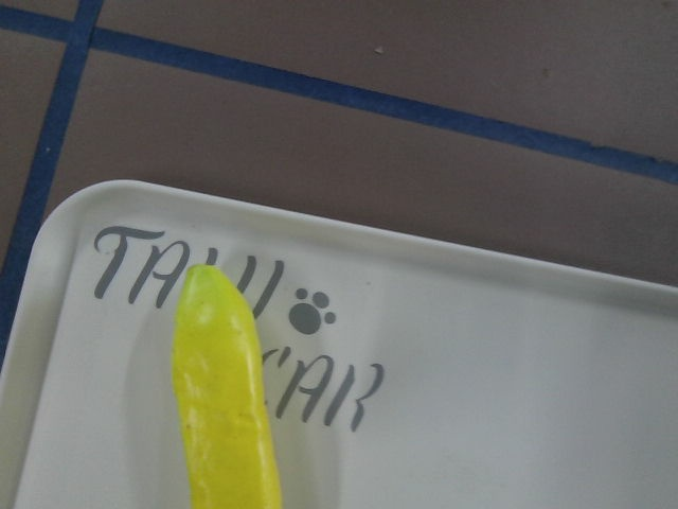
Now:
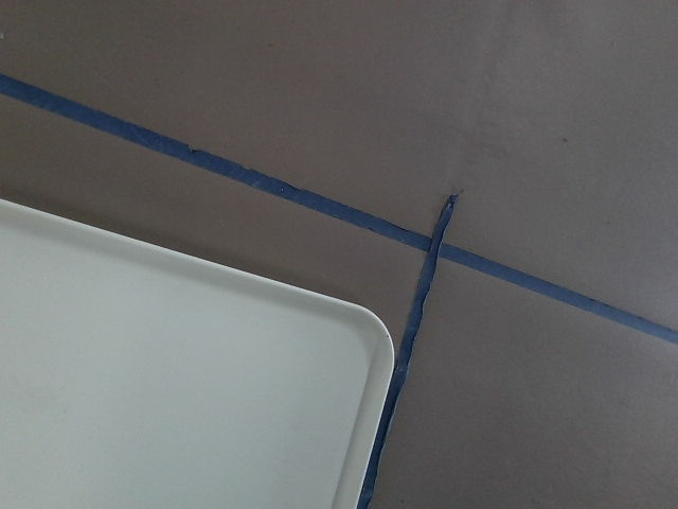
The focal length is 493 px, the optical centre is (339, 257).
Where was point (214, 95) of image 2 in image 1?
[607, 77]
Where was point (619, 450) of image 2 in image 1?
out of view
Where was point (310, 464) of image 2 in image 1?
out of view
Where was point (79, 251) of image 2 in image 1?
[496, 289]
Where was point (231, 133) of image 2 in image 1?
[634, 119]
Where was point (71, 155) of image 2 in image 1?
[466, 175]
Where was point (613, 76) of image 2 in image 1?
out of view
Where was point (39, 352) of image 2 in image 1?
[471, 418]
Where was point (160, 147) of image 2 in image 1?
[559, 150]
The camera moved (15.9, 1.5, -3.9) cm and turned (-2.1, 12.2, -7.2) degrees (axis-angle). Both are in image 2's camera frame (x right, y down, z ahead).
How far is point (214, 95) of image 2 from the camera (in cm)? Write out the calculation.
In image 1: (607, 77)
Lens distortion: small
Corrected for the turn = (607, 77) rotated by (2.1, -12.2, 7.2) degrees = (505, 100)
Shift in x = 505 − 214 = 291 px
Pixels from centre = 505 − 339 = 166 px
Depth = (focal length × move right − pixels from centre × move ahead) ÷ shift = (493 × 15.9 − 166 × (-3.9)) ÷ 291 = (7838.7 − (-647.4)) ÷ 291 = 8486.1 ÷ 291 = 29.2 cm
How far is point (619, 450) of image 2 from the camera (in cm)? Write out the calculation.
In image 1: out of view, so can't triangulate
Estimated depth ≈ 37.5 cm
